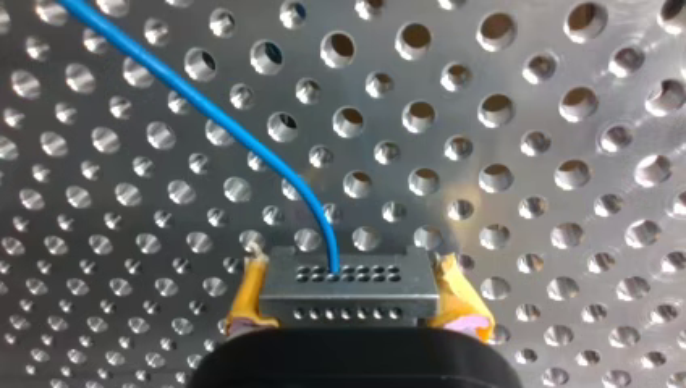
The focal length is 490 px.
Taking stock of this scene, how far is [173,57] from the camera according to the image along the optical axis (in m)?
0.139

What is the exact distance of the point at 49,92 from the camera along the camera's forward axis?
15.2 cm

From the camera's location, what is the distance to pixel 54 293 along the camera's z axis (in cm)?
20.1

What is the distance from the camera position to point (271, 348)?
0.090 metres

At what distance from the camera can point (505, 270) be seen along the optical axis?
0.155 meters

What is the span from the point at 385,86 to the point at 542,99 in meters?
0.041

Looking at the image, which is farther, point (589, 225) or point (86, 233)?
point (86, 233)

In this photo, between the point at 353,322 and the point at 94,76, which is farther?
the point at 94,76

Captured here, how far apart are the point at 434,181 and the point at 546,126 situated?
34 mm

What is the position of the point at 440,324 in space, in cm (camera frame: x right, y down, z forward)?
(2.4, 2.9, 12.2)

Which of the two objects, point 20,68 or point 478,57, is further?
point 20,68

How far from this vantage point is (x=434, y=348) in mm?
87

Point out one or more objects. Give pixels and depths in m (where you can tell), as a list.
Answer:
- blue cable (329,238)
- connector (348,280): 0.128 m

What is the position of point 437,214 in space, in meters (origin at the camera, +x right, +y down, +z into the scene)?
(0.028, 0.002, 0.149)

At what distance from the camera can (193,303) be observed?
7.51 inches

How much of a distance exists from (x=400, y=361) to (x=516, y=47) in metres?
0.082

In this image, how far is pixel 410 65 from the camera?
0.128 meters

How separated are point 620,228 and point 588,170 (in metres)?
0.022
